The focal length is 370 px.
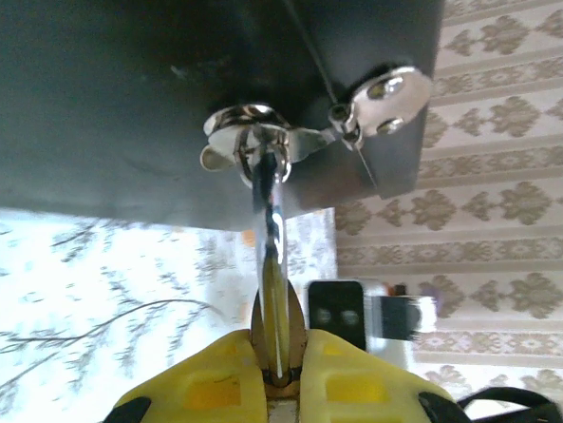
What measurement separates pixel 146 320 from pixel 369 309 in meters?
0.11

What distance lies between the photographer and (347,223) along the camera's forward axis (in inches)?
25.86

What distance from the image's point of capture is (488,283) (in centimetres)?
57.8

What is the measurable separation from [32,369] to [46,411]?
15 mm

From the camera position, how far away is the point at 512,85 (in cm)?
60.4

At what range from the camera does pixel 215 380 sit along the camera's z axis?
0.07 m

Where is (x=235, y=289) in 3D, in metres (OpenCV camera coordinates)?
(-0.030, 0.052, 0.246)

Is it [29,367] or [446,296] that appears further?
[446,296]

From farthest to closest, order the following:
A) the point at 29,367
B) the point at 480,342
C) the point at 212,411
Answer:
the point at 480,342, the point at 29,367, the point at 212,411

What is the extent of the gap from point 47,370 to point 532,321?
0.64m

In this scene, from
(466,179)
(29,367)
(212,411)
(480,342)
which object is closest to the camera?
(212,411)

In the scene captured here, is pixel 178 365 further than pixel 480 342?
No

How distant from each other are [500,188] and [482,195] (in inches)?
1.11

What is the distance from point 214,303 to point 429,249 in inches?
19.14

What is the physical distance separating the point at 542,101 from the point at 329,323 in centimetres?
59.1

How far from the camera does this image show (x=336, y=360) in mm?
76

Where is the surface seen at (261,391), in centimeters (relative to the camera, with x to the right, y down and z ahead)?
(-0.4, 3.2, 6.5)

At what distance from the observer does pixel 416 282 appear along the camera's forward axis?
24.01 inches

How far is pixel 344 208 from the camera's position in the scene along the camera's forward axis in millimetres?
663

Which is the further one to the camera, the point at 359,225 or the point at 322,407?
the point at 359,225

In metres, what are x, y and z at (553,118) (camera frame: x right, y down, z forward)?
(0.427, -0.146, 0.580)

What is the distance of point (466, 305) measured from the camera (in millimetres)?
583

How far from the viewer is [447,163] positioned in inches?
24.40
